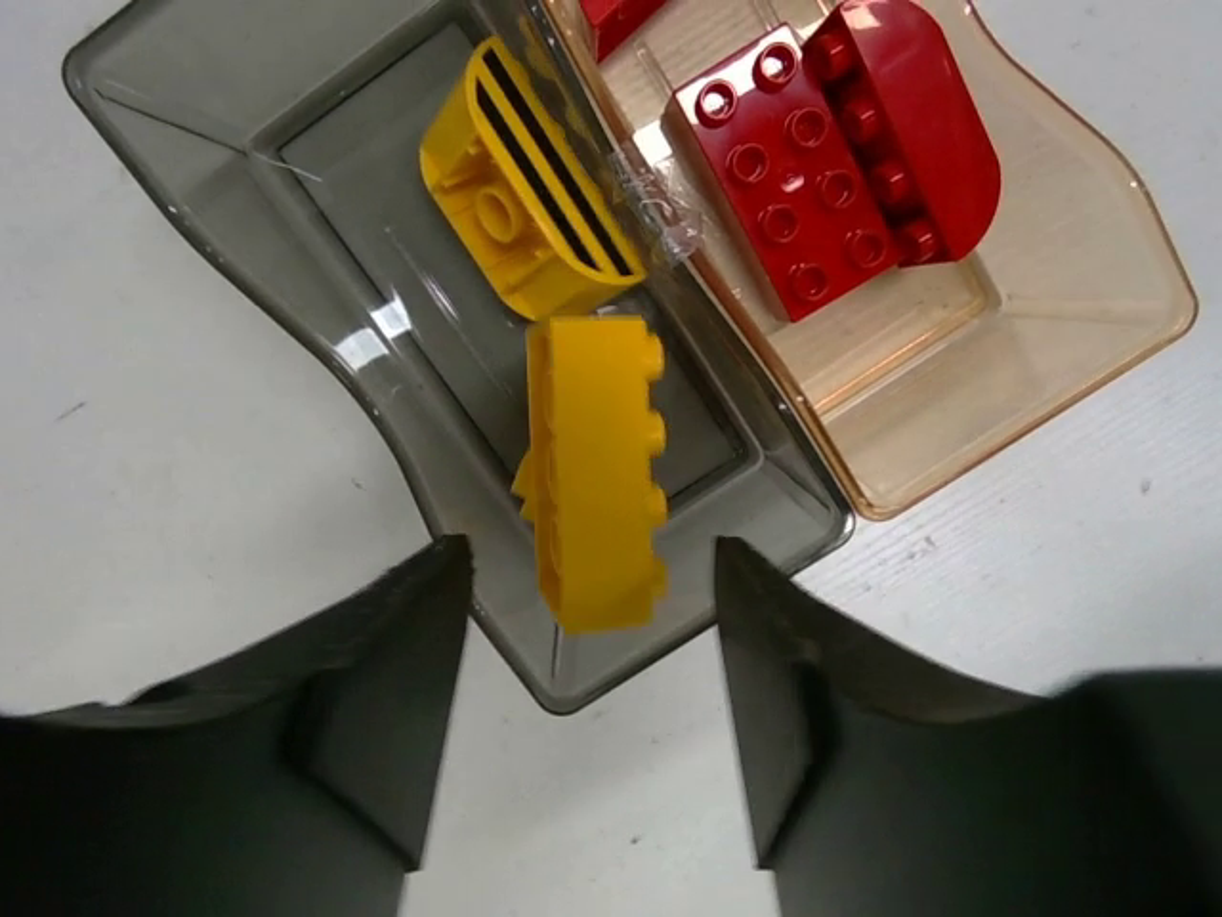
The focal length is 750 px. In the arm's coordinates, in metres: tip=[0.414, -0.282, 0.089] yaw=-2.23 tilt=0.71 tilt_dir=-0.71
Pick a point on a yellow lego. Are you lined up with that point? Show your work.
Yellow lego: at (527, 211)
Spot straight below the gripper: (587, 550)
Gap right in the picture ≈ -0.012 m
Gap up in the picture ≈ 0.069 m
Picture right, in the arm's axes = (cos(yaw), sin(yaw)) = (cos(-2.23), sin(-2.23)) = (-0.612, -0.790)
Picture up, in the arm's axes = (-sin(yaw), cos(yaw)) = (0.790, -0.612)
Move = gap right × picture right + gap up × picture up = -0.012 × (-0.612, -0.790) + 0.069 × (0.790, -0.612) = (0.062, -0.033) m
Target = tip + move = (0.414, -0.282) + (0.062, -0.033) = (0.476, -0.315) m
Length of the move = √(0.062² + (-0.033)²) = 0.070 m
Lined up (within 0.02 m)? 0.070 ≥ 0.02, so no
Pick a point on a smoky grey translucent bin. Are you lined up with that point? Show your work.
Smoky grey translucent bin: at (270, 119)
Spot straight below the gripper: (587, 550)
Gap right in the picture ≈ -0.079 m
Gap up in the picture ≈ 0.097 m
Picture right, in the arm's axes = (cos(yaw), sin(yaw)) = (cos(-2.23), sin(-2.23)) = (-0.612, -0.790)
Picture up, in the arm's axes = (-sin(yaw), cos(yaw)) = (0.790, -0.612)
Move = gap right × picture right + gap up × picture up = -0.079 × (-0.612, -0.790) + 0.097 × (0.790, -0.612) = (0.125, 0.003) m
Target = tip + move = (0.414, -0.282) + (0.125, 0.003) = (0.539, -0.279) m
Length of the move = √(0.125² + 0.003²) = 0.125 m
Lined up (within 0.02 m)? 0.125 ≥ 0.02, so no
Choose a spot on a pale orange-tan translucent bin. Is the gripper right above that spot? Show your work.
Pale orange-tan translucent bin: at (888, 363)
Spot straight below the gripper: (587, 550)
Gap right in the picture ≈ 0.086 m
Gap up in the picture ≈ 0.033 m
Picture right, in the arm's axes = (cos(yaw), sin(yaw)) = (cos(-2.23), sin(-2.23)) = (-0.612, -0.790)
Picture up, in the arm's axes = (-sin(yaw), cos(yaw)) = (0.790, -0.612)
Move = gap right × picture right + gap up × picture up = 0.086 × (-0.612, -0.790) + 0.033 × (0.790, -0.612) = (-0.027, -0.088) m
Target = tip + move = (0.414, -0.282) + (-0.027, -0.088) = (0.387, -0.370) m
Length of the move = √((-0.027)² + (-0.088)²) = 0.092 m
Lined up (within 0.02 m)? 0.092 ≥ 0.02, so no
